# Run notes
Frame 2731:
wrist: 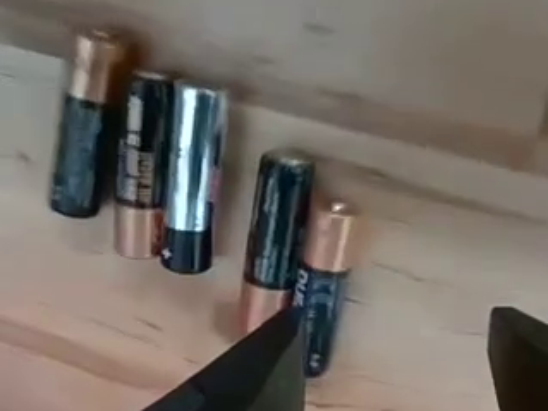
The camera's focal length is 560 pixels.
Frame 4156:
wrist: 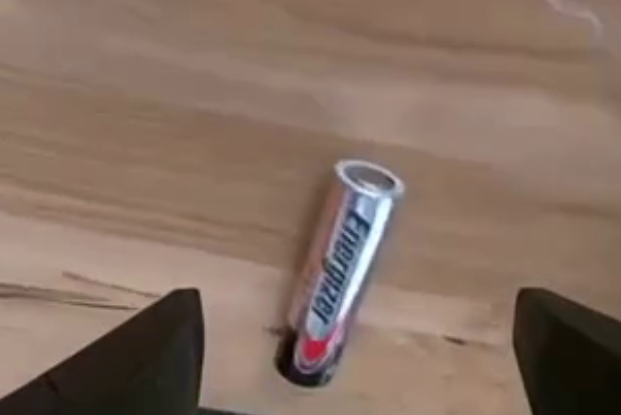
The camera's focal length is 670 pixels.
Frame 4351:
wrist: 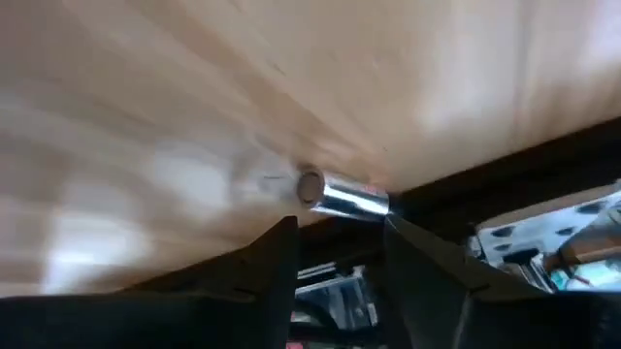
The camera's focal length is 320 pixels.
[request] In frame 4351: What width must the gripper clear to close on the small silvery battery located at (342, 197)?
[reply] 1.5 centimeters.
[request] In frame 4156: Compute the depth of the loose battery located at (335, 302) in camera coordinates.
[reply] 14.4 centimeters.
